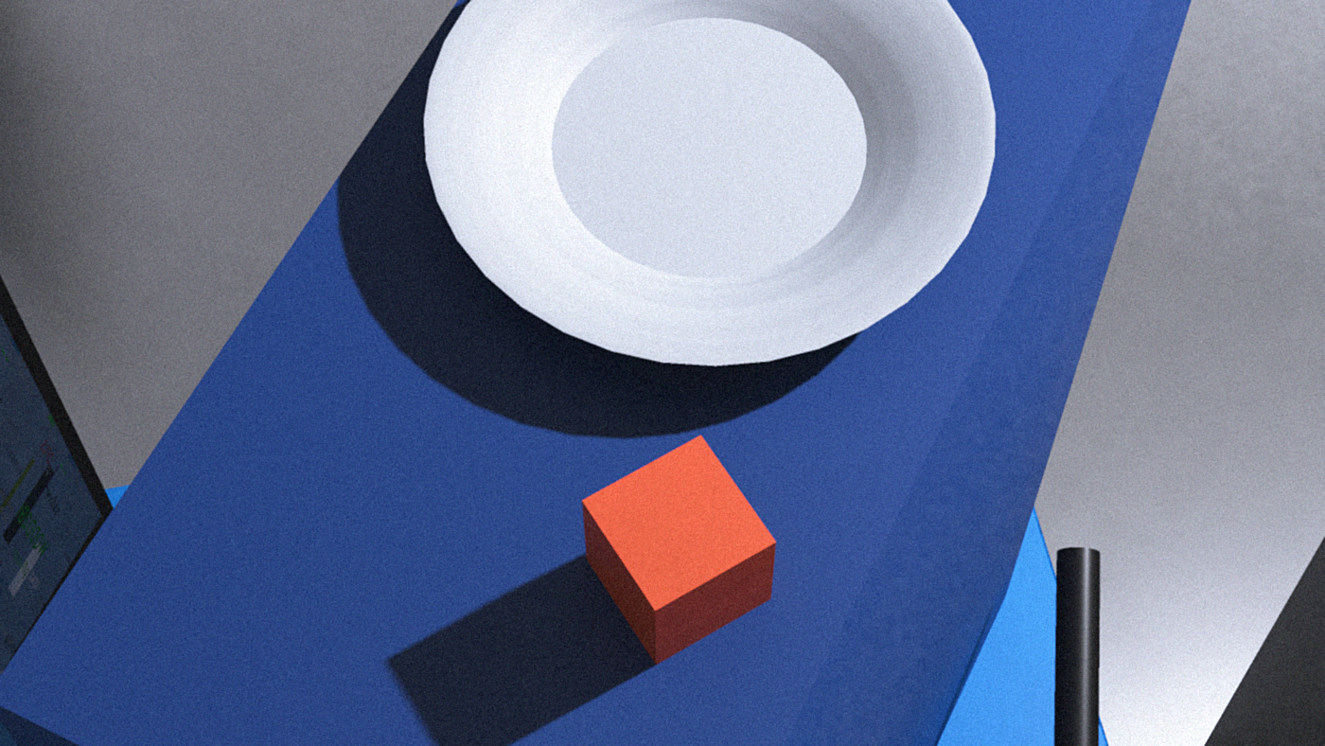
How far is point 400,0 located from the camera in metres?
2.638

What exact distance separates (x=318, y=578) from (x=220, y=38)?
82.97 inches

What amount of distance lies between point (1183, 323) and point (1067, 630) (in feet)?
4.400

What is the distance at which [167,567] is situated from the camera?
594 millimetres

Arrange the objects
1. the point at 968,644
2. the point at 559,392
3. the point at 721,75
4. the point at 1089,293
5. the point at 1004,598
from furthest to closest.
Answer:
the point at 1004,598 > the point at 968,644 > the point at 1089,293 > the point at 721,75 > the point at 559,392

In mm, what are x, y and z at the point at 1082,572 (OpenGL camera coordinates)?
(209, -99, -1150)

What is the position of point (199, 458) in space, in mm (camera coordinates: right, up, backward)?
(-122, -23, -609)

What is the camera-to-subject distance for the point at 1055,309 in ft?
2.650

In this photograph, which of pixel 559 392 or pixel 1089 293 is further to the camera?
pixel 1089 293

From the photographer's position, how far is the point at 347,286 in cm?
63.5

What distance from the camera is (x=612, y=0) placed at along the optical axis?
671mm

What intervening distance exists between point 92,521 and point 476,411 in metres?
0.578

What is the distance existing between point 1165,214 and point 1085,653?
143.0 centimetres

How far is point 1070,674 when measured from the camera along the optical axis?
1.135 m

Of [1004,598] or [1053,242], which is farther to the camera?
[1004,598]

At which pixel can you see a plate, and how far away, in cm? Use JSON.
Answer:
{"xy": [710, 165], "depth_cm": 64.9}

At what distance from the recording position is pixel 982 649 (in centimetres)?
126.2

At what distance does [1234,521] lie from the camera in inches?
91.08
